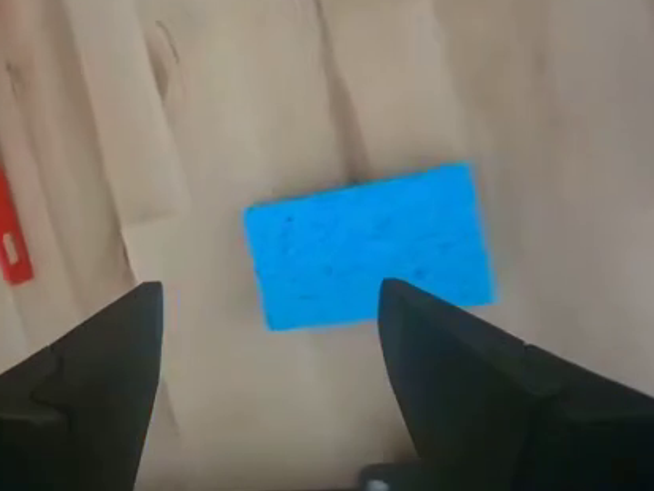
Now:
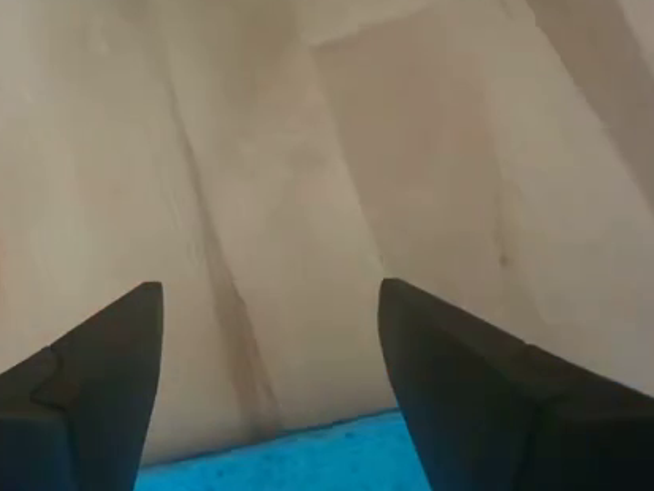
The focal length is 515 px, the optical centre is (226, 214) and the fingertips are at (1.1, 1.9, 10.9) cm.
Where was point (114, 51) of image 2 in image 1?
out of view
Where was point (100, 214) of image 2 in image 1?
[250, 38]
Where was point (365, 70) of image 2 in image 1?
out of view
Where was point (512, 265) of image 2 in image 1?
[545, 73]
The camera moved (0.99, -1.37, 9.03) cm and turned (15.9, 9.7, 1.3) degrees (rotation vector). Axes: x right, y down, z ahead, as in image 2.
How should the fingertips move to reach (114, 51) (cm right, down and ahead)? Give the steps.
Same point in image 1: out of view, so can't triangulate
Depth by eye: about 18.1 cm
Right of the camera = (x - centre x) * depth / focal length = (114 - 226) * 18.1 / 515 = -3.9 cm
Down from the camera = (y - centre y) * depth / focal length = (51 - 214) * 18.1 / 515 = -5.7 cm
Offset = (right, down, depth) - fingertips = (-3.9, -5.7, 18.1) - (1.1, 1.9, 10.9) = (-5.0, -7.6, 7.2) cm
Would closing now pinch that exact spot? no
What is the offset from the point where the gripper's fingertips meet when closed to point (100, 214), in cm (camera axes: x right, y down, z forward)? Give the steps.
Same point in image 1: (250, 38)
Lens distortion: small
With the camera's turn undone = (250, 38) rotated by (-15.9, -9.7, -1.3) degrees = (161, 187)
Parallax in x = 161 - 100 = 61 px
Pixels from centre = 161 - 226 = -65 px
Depth = (focal length * move right - pixels from centre * move ahead) / parallax = (515 * 0.99 - (-65) * 9.03) / 61 = (509.85 - (-586.95)) / 61 = 1096.8 / 61 = 18.0 cm
Right of the camera = (x - centre x) * depth / focal length = (100 - 226) * 18.0 / 515 = -4.4 cm
Down from the camera = (y - centre y) * depth / focal length = (214 - 214) * 18.0 / 515 = 0.0 cm
Offset = (right, down, depth) - fingertips = (-4.4, 0.0, 18.0) - (1.1, 1.9, 10.9) = (-5.5, -1.9, 7.1) cm
Would closing now pinch that exact spot? no
